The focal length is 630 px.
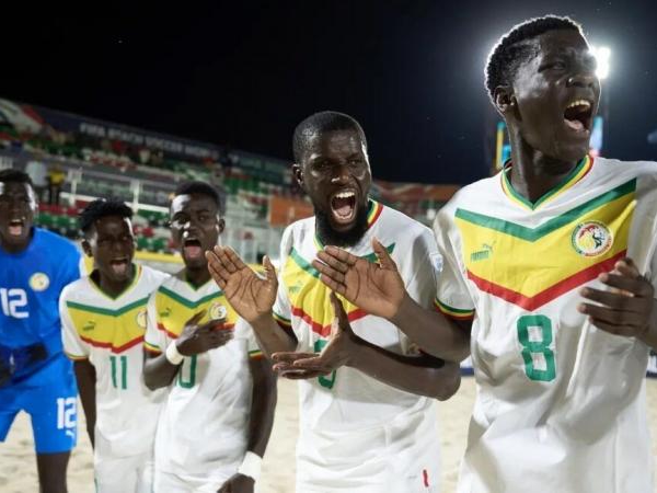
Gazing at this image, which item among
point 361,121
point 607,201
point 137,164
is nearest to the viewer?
point 607,201

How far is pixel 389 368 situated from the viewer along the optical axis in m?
2.00

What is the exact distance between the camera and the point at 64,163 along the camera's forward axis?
1548 centimetres

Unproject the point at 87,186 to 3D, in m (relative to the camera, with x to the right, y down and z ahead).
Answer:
(-6.11, -1.51, 15.88)

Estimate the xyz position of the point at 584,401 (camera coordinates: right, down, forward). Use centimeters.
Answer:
(62, 38, 154)

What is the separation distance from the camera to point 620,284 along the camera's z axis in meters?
1.26

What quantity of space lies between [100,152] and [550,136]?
54.3ft

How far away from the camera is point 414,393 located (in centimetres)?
206

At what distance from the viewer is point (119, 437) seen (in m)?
3.40

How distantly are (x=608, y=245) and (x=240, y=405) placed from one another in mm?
1885

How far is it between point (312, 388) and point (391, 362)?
0.41 metres

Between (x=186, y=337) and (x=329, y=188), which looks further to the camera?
(x=186, y=337)

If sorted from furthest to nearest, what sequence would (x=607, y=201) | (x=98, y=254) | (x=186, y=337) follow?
(x=98, y=254)
(x=186, y=337)
(x=607, y=201)

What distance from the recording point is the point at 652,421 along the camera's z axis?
823 centimetres

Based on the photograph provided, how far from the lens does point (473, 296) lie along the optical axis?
1.81 m

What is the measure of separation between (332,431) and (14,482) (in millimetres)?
4194

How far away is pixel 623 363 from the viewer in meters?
1.53

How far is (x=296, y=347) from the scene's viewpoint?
92.7 inches

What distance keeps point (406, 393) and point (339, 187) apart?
78 centimetres

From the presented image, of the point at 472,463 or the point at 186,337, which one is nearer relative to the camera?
the point at 472,463

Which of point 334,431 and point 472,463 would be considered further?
point 334,431

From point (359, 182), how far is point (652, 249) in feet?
3.63

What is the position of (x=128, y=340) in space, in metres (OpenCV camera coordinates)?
(-1.15, 0.54, 3.61)
